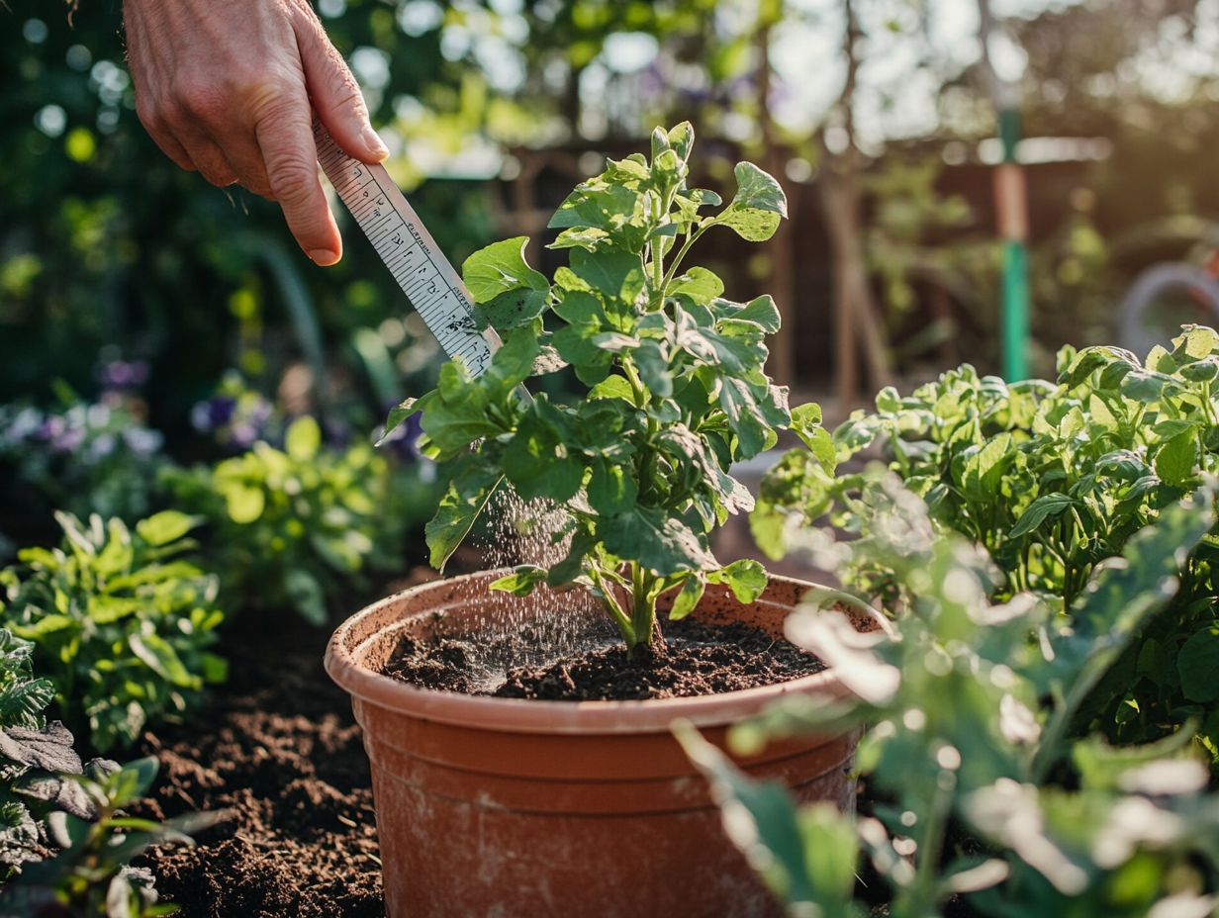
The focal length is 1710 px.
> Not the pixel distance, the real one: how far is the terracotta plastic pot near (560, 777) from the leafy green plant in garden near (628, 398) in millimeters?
215mm
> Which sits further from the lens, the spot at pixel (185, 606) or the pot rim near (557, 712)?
the spot at pixel (185, 606)
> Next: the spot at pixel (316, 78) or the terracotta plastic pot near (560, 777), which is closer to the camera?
the terracotta plastic pot near (560, 777)
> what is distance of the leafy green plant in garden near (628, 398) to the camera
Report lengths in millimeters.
954mm
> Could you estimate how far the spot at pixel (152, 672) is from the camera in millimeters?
1283mm
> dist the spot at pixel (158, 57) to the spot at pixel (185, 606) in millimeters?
467mm
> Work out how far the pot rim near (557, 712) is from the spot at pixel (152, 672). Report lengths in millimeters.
530mm
